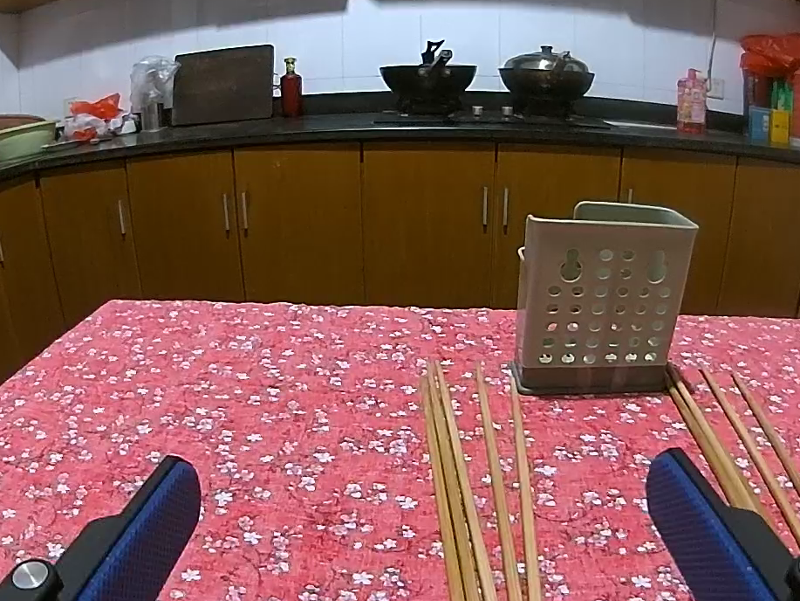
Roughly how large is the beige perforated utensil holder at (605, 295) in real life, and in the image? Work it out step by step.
Real size ~ 15.7 cm
Edge pixels: (598, 394), (612, 202)
Apparent size = sqrt((612 - 598)**2 + (394 - 202)**2) = 193 px
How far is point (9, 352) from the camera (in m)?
1.326
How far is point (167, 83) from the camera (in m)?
1.816
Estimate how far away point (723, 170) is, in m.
1.476
